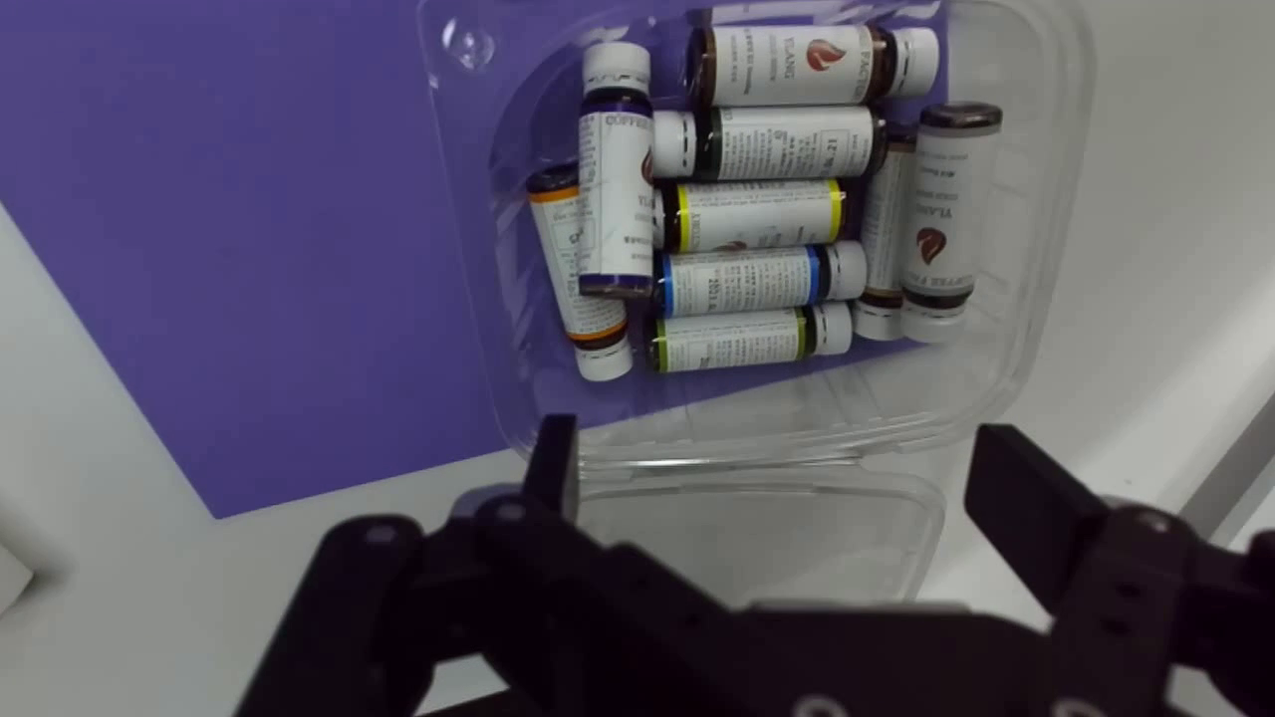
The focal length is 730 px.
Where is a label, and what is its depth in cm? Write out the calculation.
Location: (785, 66)
Opposite edges: (716, 66), (873, 66)
Span in the image = 873 − 716 = 157 px
Actual span ≈ 5.0 cm
Depth = focal length × actual span ÷ span in the image = 730 × 5.0 ÷ 157 = 23.2 cm
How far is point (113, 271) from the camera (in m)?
0.261
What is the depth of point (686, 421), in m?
0.318
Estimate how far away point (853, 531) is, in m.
0.365
